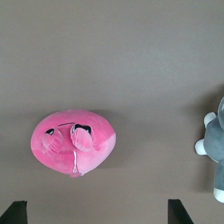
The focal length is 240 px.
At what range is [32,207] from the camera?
64.9 cm

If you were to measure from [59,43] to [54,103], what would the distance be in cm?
14.9

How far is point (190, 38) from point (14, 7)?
440 millimetres

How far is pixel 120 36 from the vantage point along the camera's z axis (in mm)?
594

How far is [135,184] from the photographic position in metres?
0.64

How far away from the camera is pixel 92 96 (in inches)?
24.08

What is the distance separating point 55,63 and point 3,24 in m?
0.16

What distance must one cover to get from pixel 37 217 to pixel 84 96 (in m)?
0.36

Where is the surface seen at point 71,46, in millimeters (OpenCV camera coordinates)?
(-102, -164, 599)

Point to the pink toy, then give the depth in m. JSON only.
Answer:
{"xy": [73, 143], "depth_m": 0.441}

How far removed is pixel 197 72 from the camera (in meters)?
0.60

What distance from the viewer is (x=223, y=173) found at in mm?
523

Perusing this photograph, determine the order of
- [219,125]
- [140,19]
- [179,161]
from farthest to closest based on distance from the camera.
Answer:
[179,161] → [140,19] → [219,125]

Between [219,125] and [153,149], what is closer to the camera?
[219,125]

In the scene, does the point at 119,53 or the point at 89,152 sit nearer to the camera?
the point at 89,152

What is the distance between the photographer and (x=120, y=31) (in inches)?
23.33

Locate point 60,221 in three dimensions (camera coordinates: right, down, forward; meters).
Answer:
(-0.143, 0.302, 0.652)

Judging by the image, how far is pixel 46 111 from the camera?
2.028 feet
